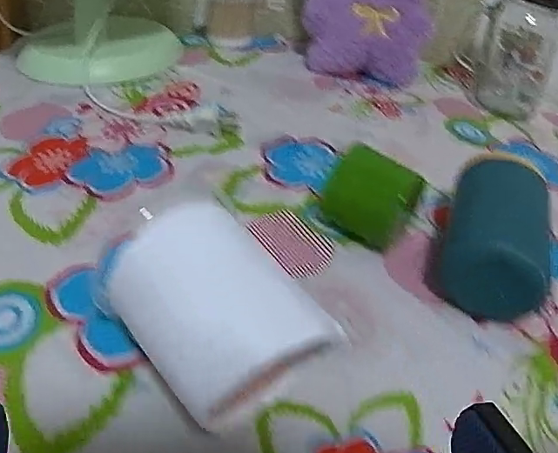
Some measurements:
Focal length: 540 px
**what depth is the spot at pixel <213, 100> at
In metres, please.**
The spot at pixel <213, 100> sits about 0.462 metres away.

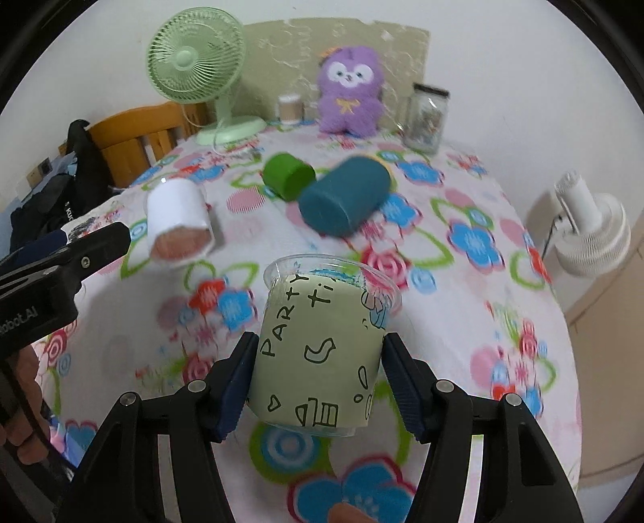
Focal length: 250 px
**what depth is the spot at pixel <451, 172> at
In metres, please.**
The spot at pixel <451, 172> sits about 0.375 metres away.

